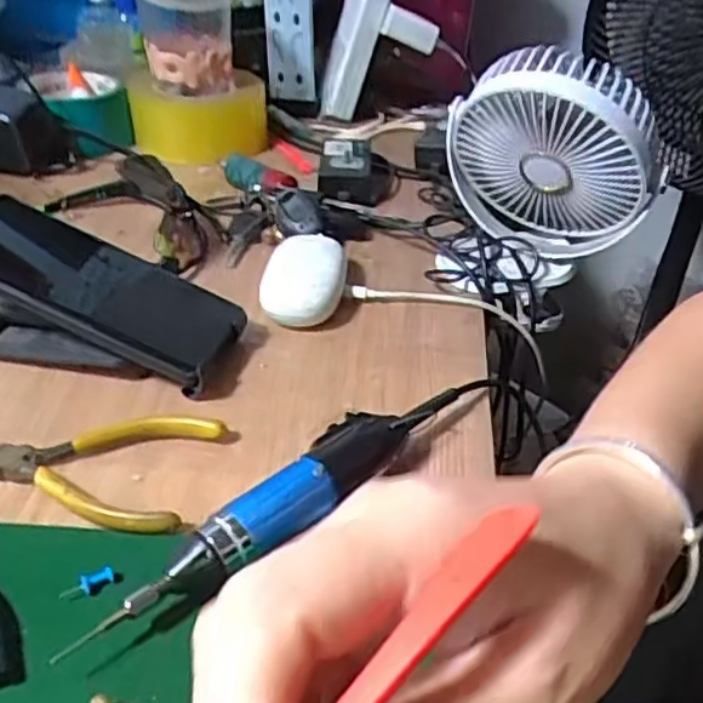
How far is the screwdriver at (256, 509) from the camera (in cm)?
36.4
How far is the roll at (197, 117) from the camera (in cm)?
77.0
